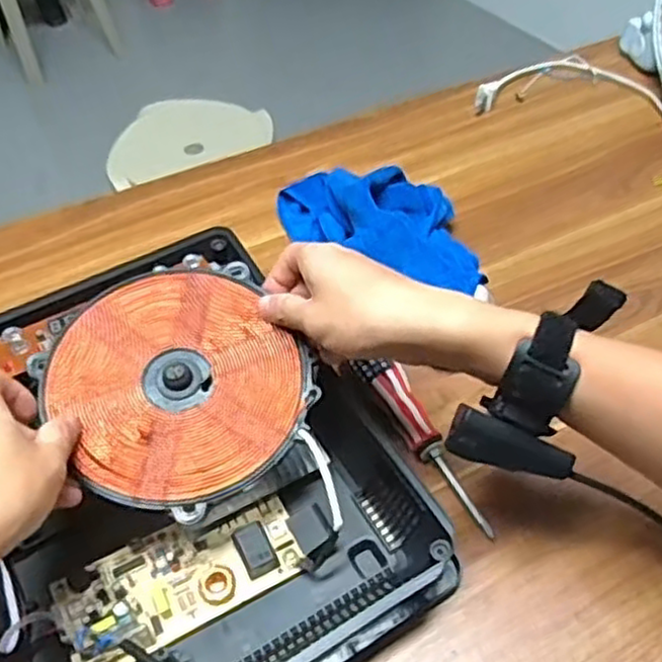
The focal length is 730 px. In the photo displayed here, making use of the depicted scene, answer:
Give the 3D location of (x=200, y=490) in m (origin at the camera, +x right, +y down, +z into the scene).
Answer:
(-0.073, 0.092, 0.426)

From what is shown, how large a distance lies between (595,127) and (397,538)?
0.52 metres

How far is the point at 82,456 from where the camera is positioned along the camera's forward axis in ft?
1.43

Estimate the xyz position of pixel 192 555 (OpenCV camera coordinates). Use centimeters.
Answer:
(-8.5, 14.1, 46.2)

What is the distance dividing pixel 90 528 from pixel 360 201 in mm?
303

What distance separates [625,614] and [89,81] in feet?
7.40

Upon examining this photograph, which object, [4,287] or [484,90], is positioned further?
[484,90]

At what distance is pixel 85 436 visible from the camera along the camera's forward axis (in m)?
0.44

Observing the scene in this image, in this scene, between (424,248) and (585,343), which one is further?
(424,248)

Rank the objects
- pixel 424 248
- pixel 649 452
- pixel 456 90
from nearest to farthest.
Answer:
1. pixel 649 452
2. pixel 424 248
3. pixel 456 90

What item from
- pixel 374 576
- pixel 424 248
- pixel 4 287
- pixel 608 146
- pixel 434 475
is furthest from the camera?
pixel 608 146

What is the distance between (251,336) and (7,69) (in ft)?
6.93

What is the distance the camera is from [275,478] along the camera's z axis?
18.99 inches

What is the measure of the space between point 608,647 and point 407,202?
38.1 cm

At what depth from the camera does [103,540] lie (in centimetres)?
47.4

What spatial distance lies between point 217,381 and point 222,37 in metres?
2.25

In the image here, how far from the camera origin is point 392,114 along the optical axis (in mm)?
796

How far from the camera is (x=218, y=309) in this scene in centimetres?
48.3

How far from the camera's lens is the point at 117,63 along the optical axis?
7.657 feet

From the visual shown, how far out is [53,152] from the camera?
7.514 feet

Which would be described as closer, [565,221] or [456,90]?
[565,221]

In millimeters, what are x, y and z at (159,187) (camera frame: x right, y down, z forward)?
(-166, -141, 751)

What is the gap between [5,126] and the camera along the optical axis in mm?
2262
